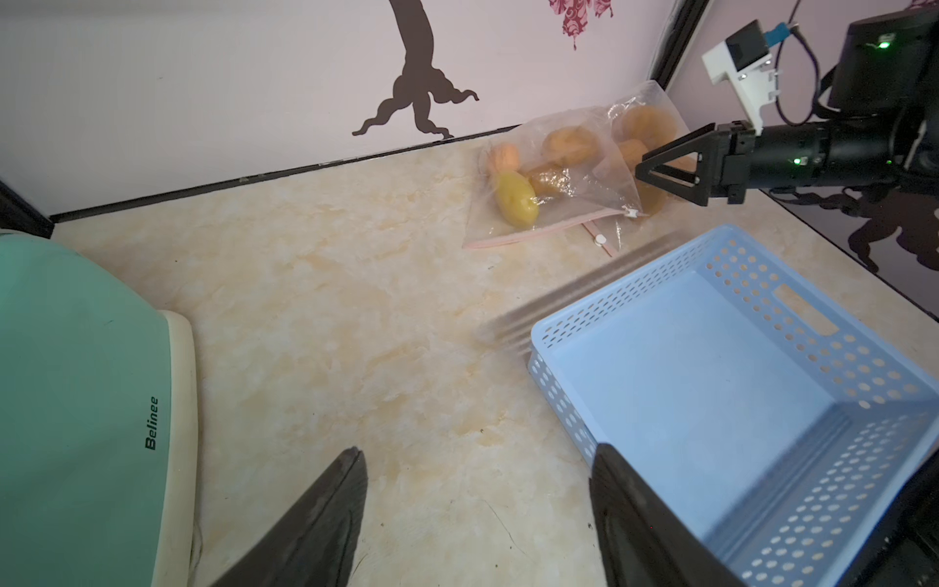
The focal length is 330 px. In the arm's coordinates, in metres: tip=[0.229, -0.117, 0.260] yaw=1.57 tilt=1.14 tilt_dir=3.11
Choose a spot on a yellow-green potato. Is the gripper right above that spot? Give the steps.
Yellow-green potato: pixel (515, 200)
Where the gripper would land: (453, 531)
Offset right in the picture ≈ 0.077 m
Offset up in the picture ≈ 0.364 m
Picture right, in the arm's axes = (cos(yaw), sin(yaw)) = (cos(1.57), sin(1.57)) = (0.001, 1.000)
Picture up, in the arm's axes = (-sin(yaw), cos(yaw)) = (-1.000, 0.001)
Move = offset right · picture right + offset up · picture up = 0.077 · (0.001, 1.000) + 0.364 · (-1.000, 0.001) = (-0.364, 0.077) m
Goal = tip + move = (0.229, -0.117) + (-0.364, 0.077) = (-0.135, -0.040) m
Length of the move = √((-0.364)² + 0.077²) = 0.372 m
Lined up (within 0.02 m)? 0.372 ≥ 0.02, so no
